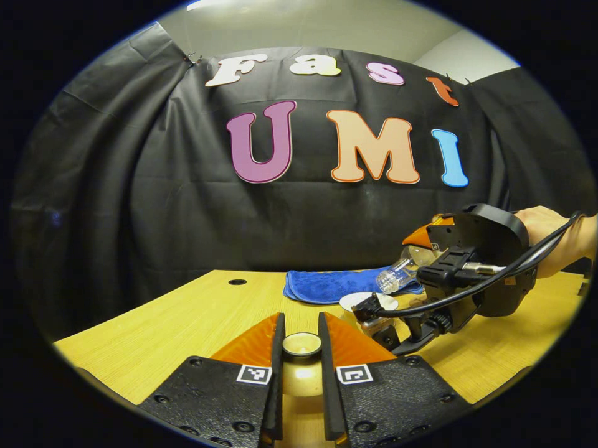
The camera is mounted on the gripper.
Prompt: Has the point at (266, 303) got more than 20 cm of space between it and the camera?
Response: Yes.

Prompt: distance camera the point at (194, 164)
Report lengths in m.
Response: That's 0.631 m.

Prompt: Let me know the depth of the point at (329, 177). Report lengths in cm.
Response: Roughly 62.1 cm from the viewpoint.

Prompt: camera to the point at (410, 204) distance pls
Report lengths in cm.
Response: I'd say 61.7 cm.

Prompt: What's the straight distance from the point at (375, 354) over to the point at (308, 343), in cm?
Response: It comes to 4.2 cm.

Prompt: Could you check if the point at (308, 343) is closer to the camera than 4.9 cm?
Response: No.

